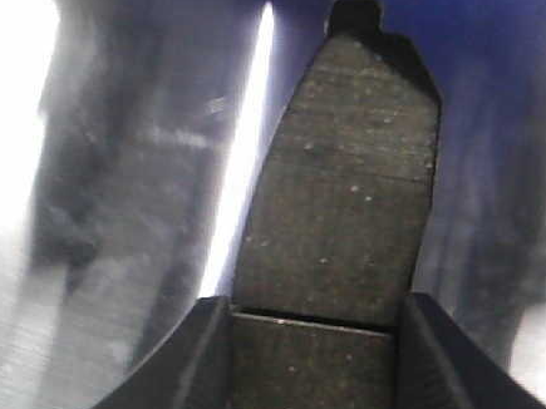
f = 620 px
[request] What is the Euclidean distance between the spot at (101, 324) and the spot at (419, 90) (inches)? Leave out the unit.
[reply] 9.1
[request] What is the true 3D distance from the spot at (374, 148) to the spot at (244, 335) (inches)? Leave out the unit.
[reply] 1.7
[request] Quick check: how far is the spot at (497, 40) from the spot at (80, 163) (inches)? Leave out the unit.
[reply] 8.8
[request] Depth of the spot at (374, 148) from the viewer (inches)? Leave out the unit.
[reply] 4.6
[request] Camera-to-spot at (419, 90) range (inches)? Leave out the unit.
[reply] 4.6
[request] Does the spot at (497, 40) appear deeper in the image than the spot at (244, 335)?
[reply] Yes.
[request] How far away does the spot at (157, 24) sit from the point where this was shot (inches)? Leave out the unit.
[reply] 13.5
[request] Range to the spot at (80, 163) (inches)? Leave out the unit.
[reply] 12.9
